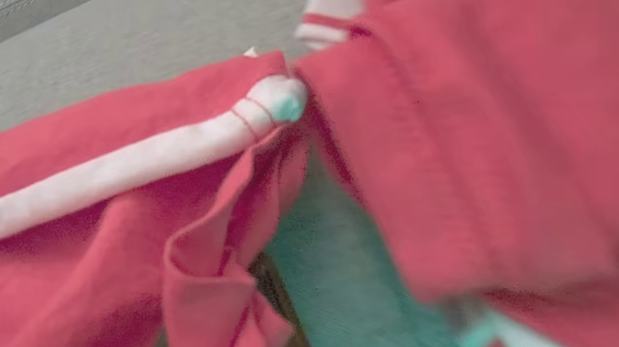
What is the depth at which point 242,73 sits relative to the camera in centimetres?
11.7

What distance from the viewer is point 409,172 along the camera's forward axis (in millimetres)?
97

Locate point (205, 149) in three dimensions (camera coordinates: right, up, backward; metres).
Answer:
(-0.022, 0.005, -0.100)

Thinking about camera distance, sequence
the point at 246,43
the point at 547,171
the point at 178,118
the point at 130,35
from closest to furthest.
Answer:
the point at 547,171 → the point at 178,118 → the point at 246,43 → the point at 130,35

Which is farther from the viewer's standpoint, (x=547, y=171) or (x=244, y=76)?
(x=244, y=76)

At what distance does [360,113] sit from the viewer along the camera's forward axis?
3.98 inches

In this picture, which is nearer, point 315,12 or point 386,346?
point 386,346

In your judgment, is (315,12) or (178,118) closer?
(178,118)

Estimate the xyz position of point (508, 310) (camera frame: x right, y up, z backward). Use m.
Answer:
(0.037, -0.026, -0.094)

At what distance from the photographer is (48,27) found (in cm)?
25.6

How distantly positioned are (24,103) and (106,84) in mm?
43

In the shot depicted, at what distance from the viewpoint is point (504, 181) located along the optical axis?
3.52 inches

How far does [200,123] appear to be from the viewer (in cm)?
10.4

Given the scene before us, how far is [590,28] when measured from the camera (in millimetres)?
102

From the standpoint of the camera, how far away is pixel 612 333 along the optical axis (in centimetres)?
8.3

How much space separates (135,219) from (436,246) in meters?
0.061

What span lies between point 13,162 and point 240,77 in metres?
0.060

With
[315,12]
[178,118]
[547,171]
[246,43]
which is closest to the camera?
[547,171]

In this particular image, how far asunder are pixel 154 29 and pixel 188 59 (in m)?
0.039

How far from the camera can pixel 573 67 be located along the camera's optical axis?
0.098 metres

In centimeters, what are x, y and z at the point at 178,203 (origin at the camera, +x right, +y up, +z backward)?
(-2.9, -0.7, -10.3)
